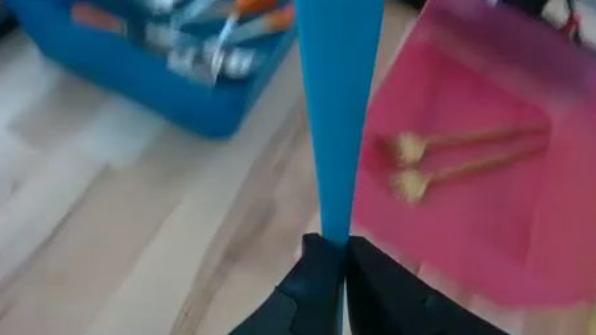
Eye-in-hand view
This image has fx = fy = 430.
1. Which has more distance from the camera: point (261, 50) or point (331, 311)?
point (261, 50)
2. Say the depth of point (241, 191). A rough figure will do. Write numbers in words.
thirty-one centimetres
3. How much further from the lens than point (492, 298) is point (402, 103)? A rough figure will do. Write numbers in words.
nine centimetres
